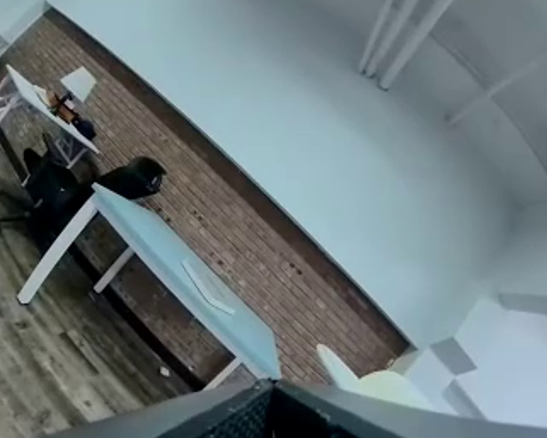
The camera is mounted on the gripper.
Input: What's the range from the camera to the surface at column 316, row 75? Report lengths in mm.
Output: 2119 mm
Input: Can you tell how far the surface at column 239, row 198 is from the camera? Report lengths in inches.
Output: 79.6 in
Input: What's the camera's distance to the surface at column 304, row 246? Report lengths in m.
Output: 1.974 m
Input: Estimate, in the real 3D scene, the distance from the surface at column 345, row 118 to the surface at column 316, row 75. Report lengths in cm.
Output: 47.3 cm
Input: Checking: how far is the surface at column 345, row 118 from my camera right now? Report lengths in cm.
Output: 205.4 cm
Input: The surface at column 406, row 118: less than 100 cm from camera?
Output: No
